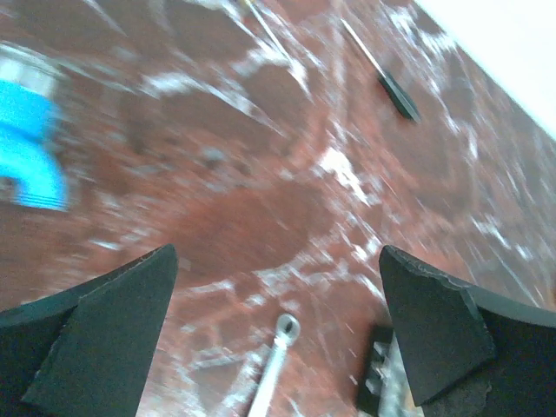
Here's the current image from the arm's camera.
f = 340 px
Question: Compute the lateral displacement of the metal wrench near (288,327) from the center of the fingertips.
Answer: 1.4 centimeters to the right

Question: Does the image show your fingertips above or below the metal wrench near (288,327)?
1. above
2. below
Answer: 1.

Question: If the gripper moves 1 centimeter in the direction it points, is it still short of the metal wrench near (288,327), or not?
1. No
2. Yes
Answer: 2.

